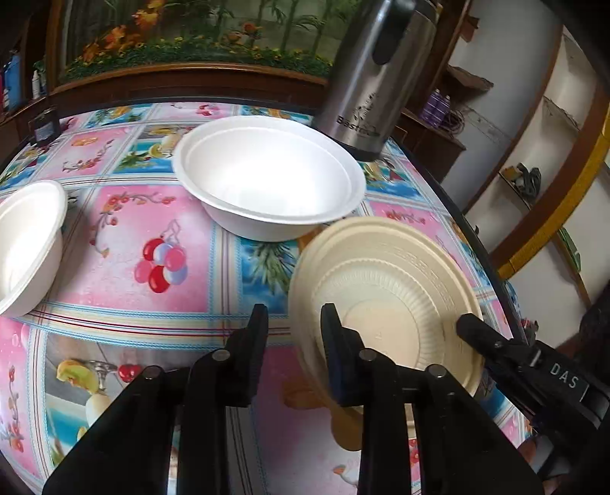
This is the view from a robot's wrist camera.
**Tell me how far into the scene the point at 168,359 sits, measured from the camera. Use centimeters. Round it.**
11 centimeters

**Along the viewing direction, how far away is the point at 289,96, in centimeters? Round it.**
92 centimeters

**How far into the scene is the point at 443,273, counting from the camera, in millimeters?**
159 millimeters

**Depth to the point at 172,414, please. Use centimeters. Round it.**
6 centimeters

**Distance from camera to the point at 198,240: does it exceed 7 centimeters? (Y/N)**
Y

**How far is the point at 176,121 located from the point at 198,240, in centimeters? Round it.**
24 centimeters

